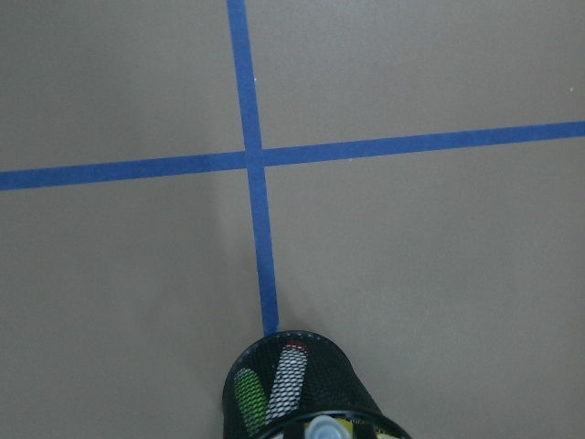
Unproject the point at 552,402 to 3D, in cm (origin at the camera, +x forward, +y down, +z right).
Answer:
(28.9, 12.7, 17.9)

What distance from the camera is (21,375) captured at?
235 millimetres

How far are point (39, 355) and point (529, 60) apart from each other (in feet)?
1.12

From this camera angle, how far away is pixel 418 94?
25.6 centimetres

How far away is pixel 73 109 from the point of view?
8.97 inches

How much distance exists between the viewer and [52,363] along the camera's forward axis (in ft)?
0.78

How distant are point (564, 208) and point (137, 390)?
0.29 meters

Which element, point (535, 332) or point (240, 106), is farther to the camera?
point (535, 332)

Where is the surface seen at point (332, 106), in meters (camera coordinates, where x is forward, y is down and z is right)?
(0.248, -0.066, 0.023)

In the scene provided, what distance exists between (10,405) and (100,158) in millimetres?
148

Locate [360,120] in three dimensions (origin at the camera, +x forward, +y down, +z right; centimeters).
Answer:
(25.2, -5.8, 4.0)

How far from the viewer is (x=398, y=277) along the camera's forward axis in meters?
0.26

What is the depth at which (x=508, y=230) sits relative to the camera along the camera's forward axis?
27.2 cm

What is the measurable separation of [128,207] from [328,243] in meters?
0.12

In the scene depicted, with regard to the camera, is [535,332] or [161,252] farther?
[535,332]

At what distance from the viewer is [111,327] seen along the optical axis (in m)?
0.24

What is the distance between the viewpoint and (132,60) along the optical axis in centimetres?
23.0

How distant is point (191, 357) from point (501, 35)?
10.70 inches

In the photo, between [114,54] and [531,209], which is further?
[531,209]

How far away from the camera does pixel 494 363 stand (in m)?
0.28

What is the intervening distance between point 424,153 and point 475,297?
10.0 cm
